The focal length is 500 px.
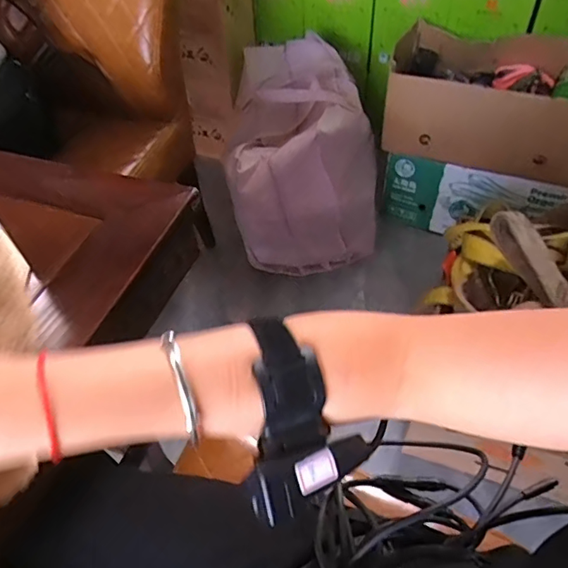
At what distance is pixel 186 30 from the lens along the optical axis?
1.447 metres

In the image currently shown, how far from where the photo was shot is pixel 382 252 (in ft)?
4.602

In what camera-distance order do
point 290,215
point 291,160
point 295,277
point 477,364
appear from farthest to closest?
point 295,277
point 290,215
point 291,160
point 477,364

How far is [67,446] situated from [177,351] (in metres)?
0.067

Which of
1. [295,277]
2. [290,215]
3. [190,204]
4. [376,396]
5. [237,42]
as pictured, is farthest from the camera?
[237,42]

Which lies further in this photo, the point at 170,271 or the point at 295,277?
the point at 295,277

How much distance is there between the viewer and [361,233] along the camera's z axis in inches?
52.49

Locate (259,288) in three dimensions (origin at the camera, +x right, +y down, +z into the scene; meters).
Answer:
(-0.068, 0.011, 1.370)

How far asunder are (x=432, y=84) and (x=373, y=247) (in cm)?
43.0

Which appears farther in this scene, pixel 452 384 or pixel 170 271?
pixel 170 271

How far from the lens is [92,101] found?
1.057m

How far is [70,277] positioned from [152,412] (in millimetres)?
243

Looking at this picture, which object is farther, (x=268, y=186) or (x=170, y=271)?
(x=268, y=186)

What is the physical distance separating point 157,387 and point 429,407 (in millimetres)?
148

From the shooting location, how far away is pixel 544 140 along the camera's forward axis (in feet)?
3.865

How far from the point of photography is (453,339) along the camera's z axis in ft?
0.897

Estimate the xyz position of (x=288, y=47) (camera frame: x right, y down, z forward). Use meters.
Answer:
(0.011, -0.656, 1.396)

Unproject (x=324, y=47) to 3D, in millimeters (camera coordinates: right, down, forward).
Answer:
(111, -644, 1374)

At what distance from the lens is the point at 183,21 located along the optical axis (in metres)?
1.435

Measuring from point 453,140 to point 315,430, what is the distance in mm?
1165

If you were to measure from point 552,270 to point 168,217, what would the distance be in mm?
644

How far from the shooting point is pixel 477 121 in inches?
47.71

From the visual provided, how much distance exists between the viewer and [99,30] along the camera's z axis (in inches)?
39.82
